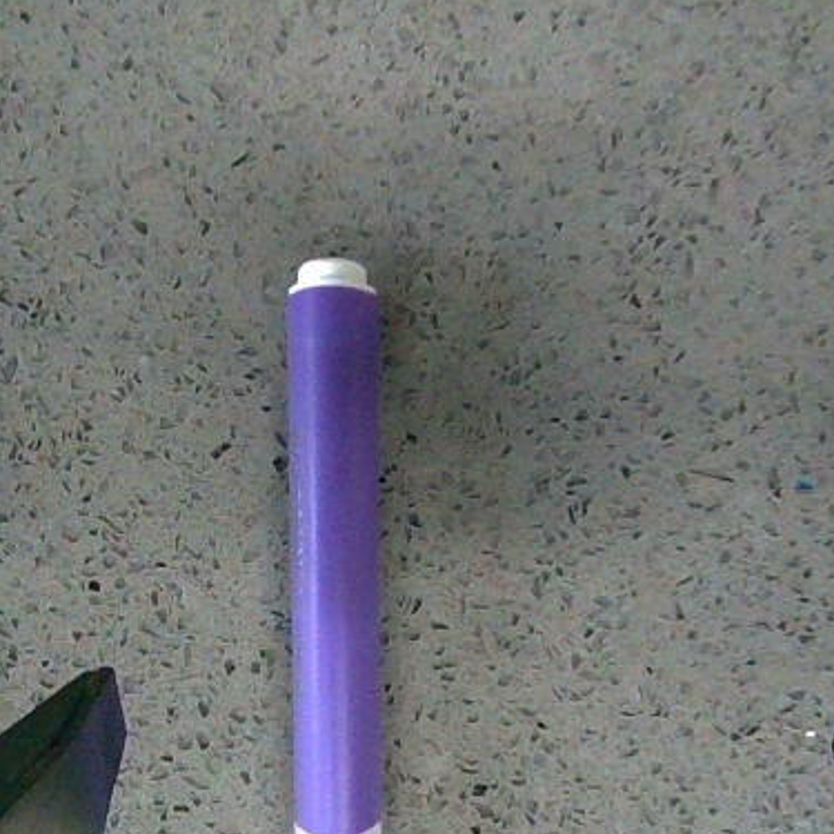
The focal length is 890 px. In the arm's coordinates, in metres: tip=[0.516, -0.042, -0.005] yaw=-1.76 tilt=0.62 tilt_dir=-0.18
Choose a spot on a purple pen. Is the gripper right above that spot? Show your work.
Purple pen: pixel (334, 316)
Going straight down, the gripper lands at: (436, 669)
Error right in the picture ~ -0.019 m
Error up in the picture ~ 0.058 m
Picture right, in the arm's axes = (cos(yaw), sin(yaw)) = (cos(-1.76), sin(-1.76)) = (-0.188, -0.982)
Picture up, in the arm's axes = (-sin(yaw), cos(yaw)) = (0.982, -0.188)
Move = error right * picture right + error up * picture up = -0.019 * (-0.188, -0.982) + 0.058 * (0.982, -0.188) = (0.061, 0.008) m
Goal = tip + move = (0.516, -0.042) + (0.061, 0.008) = (0.577, -0.034) m
Length of the move = sqrt(0.061**2 + 0.008**2) = 0.062 m
Lined up (within 0.02 m)? 0.062 >= 0.02, so no
